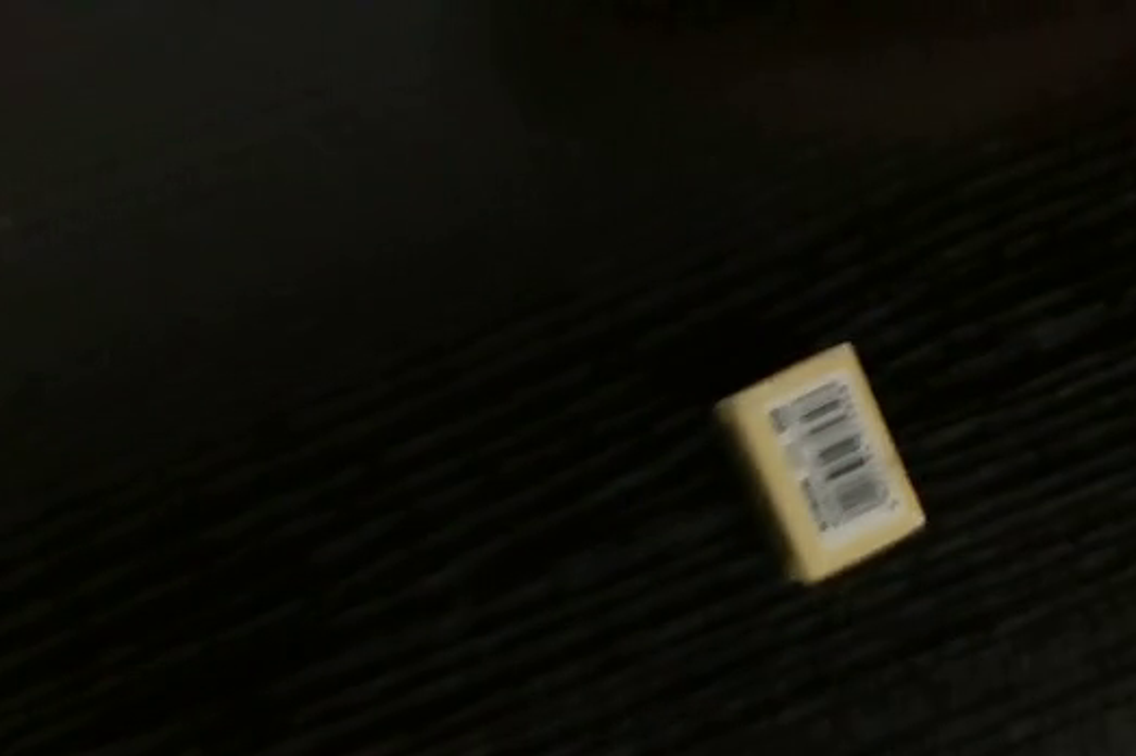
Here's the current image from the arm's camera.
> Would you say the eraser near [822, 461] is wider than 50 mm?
no
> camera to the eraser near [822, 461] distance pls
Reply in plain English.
The distance between the lens and the eraser near [822, 461] is 0.205 m.
